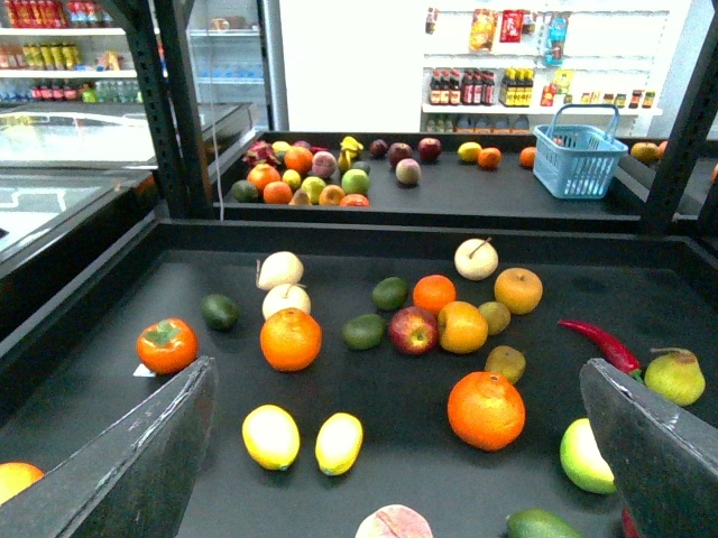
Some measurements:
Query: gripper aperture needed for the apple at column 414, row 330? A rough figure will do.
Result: 0.08 meters
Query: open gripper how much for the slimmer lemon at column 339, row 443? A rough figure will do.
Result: 0.06 meters
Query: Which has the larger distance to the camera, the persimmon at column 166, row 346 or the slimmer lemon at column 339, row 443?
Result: The persimmon
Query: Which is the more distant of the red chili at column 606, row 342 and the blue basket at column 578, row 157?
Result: The blue basket
